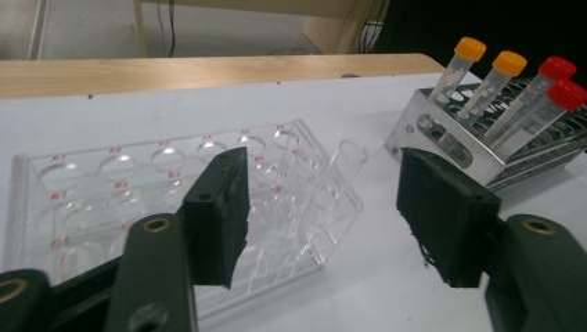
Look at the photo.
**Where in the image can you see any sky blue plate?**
no sky blue plate in view

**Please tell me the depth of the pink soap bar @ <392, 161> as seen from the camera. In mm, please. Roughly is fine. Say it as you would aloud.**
not found

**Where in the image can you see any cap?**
<471, 49>

